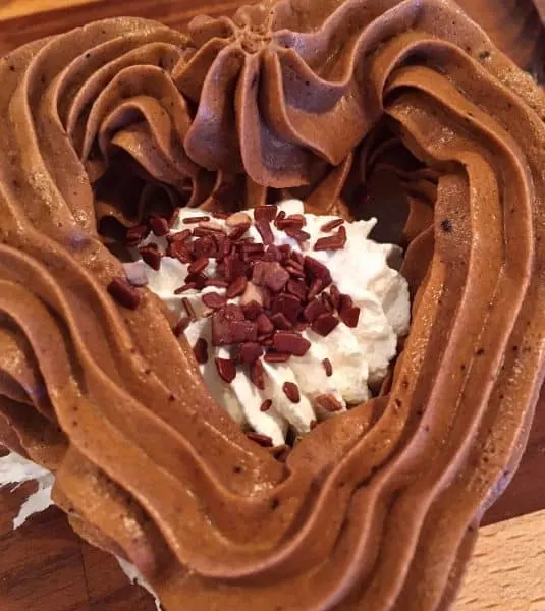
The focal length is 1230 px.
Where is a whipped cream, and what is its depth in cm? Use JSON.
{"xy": [324, 354], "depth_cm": 19.1}
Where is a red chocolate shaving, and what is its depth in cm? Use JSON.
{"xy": [231, 327], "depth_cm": 18.6}
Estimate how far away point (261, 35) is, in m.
0.197
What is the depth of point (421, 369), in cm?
18.1
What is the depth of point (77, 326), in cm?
17.7
